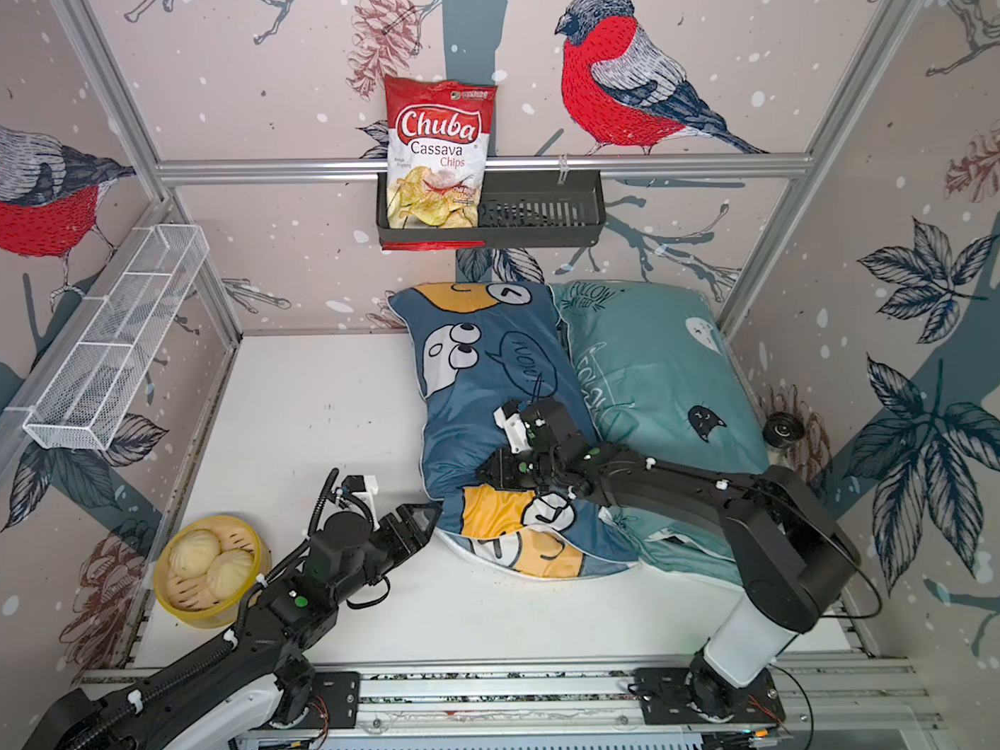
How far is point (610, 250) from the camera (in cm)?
112.6
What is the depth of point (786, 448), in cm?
92.7
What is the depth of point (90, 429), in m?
0.64
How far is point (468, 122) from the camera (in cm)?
84.5
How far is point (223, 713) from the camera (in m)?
0.56
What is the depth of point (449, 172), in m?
0.87
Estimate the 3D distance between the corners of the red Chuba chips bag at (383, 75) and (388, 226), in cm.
23.8
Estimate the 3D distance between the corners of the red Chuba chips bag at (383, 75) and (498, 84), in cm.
19.0
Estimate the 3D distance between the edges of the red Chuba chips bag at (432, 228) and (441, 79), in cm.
23.8
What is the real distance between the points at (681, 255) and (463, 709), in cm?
97.7
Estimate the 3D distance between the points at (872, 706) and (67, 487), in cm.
122.2
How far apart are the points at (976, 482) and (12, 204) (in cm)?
130.7
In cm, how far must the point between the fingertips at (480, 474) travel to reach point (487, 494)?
4.5
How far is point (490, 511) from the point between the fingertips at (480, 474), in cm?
6.9
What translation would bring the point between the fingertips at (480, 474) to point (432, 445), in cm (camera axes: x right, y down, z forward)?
-8.5, -4.5, 4.0
